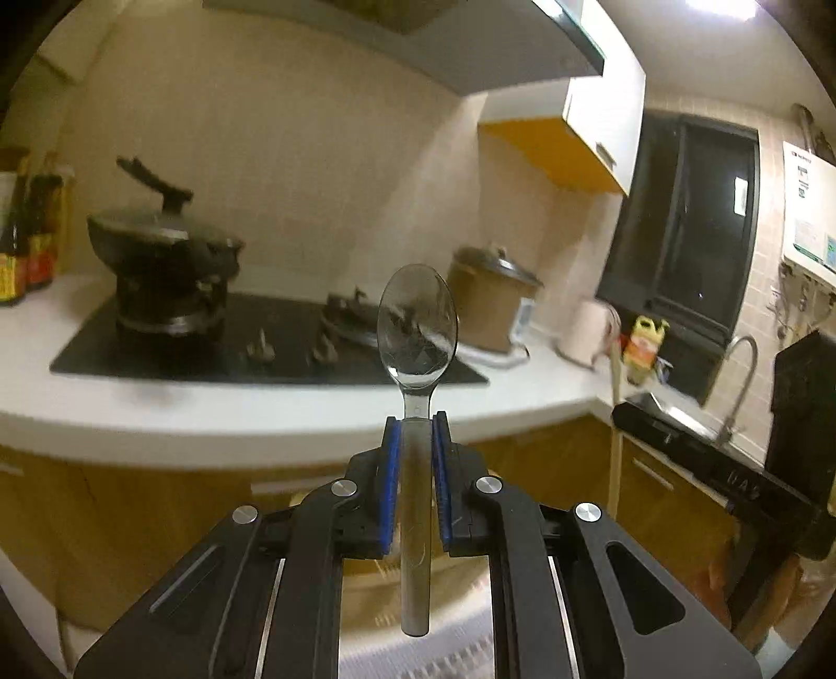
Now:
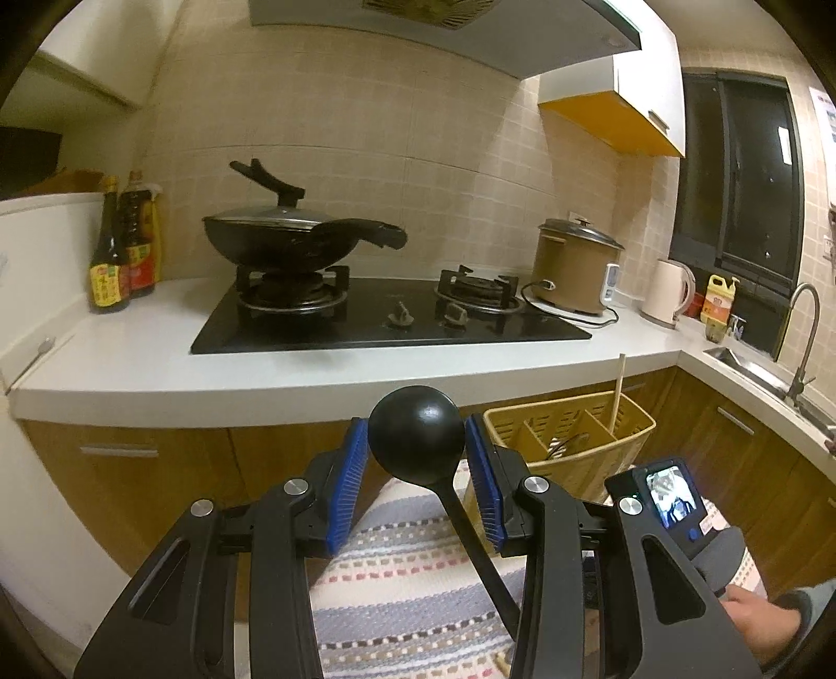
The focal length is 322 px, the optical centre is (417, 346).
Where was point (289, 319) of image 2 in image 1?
[152, 339]
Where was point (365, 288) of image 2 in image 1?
[249, 305]
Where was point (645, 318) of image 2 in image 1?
[560, 357]
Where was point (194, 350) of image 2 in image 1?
[52, 365]
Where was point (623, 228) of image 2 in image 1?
[549, 262]
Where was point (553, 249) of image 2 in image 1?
[463, 280]
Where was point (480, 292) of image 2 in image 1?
[370, 322]
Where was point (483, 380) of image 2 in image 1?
[335, 434]
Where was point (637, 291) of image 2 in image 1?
[556, 327]
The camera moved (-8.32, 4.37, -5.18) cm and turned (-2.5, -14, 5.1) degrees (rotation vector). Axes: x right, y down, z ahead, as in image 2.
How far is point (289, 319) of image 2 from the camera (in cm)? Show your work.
In image 1: (152, 339)
Lens distortion: too large to triangulate
Estimated depth ≈ 47.6 cm
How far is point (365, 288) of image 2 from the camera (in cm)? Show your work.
In image 1: (249, 305)
Lens distortion: too large to triangulate
Estimated depth ≈ 71.0 cm
